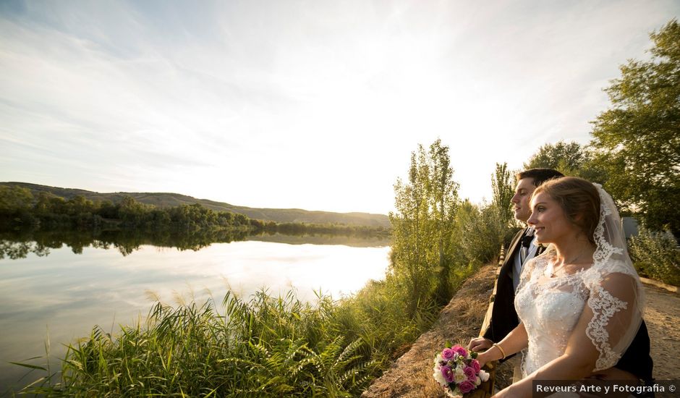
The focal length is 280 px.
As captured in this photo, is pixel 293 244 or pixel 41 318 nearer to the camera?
pixel 41 318

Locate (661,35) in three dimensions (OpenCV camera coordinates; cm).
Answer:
(1513, -767, 1311)

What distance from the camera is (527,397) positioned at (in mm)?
1459

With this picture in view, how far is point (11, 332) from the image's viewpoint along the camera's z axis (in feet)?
22.1

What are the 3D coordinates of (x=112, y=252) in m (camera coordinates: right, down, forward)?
(-16.01, 3.79, 19.61)

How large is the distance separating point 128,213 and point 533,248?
59.4m

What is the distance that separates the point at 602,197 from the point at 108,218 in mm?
60844

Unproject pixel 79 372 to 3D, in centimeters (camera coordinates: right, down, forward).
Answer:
(-360, 239, 385)

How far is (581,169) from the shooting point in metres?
23.3

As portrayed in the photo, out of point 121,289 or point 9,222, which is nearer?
point 121,289

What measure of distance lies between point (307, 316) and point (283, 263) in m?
13.8

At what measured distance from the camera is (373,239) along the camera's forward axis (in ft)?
186

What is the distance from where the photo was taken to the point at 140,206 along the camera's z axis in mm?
49969

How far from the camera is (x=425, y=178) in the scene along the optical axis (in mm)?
7207

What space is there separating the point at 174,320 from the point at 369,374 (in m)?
3.40

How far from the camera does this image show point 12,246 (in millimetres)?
19812

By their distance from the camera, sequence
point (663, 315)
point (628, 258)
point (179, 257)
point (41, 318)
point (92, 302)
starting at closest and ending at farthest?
1. point (628, 258)
2. point (663, 315)
3. point (41, 318)
4. point (92, 302)
5. point (179, 257)

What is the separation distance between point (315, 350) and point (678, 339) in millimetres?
6198

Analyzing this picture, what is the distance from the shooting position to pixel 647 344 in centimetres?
156

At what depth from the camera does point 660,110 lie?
12.6 m

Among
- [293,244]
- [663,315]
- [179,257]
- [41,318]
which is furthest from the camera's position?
[293,244]

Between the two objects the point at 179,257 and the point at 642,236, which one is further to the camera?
the point at 179,257

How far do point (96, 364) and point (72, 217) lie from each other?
5145 centimetres
